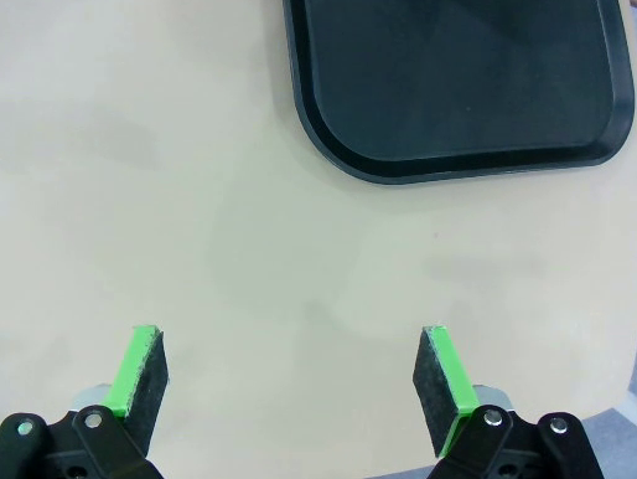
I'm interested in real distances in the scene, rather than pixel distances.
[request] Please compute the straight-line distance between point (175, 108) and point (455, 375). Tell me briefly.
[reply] Somewhere around 23.5 centimeters.
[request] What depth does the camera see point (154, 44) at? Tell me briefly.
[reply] 25.8 centimeters, roughly.
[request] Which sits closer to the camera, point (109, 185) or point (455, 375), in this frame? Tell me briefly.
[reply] Point (455, 375), I think.
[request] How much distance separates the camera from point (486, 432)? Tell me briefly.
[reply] 8.6 centimeters from the camera.
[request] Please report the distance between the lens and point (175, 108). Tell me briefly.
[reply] It's roughly 26.7 centimeters from the lens.
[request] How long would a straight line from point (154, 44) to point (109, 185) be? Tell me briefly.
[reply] That's roughly 9.7 centimeters.
